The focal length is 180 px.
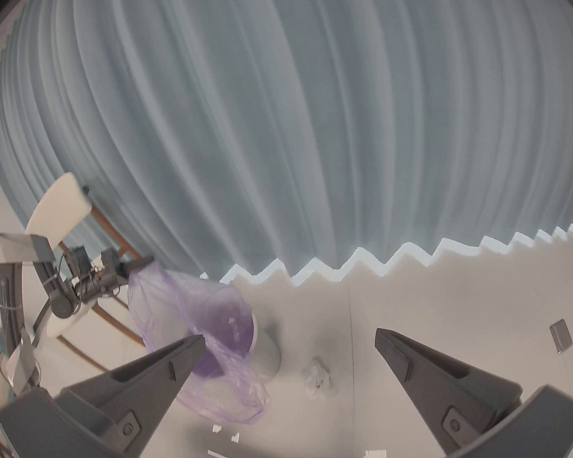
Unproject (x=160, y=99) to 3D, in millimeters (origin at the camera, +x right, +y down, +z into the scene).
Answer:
(-352, -367, 401)

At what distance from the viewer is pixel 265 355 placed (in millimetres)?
410

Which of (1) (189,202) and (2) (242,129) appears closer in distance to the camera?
(2) (242,129)

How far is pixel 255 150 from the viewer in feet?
1.59

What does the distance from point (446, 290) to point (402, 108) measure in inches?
22.05

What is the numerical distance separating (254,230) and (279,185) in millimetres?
243

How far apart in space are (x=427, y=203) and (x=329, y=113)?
408 millimetres

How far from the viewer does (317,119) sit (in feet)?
1.30

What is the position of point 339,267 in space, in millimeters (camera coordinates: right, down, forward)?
(207, 147, 694)

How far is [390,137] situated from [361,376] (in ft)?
2.03

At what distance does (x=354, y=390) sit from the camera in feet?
1.19

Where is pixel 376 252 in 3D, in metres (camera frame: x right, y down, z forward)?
(0.344, 0.086, 0.658)

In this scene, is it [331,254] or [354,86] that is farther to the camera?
[331,254]

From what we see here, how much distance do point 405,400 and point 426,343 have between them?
0.17 m

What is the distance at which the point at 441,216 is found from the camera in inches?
19.30

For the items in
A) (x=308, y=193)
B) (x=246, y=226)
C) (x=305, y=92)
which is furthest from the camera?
(x=246, y=226)

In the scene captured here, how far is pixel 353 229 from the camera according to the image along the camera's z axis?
63.1 cm

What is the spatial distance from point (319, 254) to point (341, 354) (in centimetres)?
40.2

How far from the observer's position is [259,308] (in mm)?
674

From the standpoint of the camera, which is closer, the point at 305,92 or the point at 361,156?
the point at 305,92

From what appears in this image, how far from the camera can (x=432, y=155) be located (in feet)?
1.32

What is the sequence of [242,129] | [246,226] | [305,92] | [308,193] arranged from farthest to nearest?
[246,226] > [308,193] > [242,129] > [305,92]

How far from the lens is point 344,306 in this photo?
56.5 centimetres
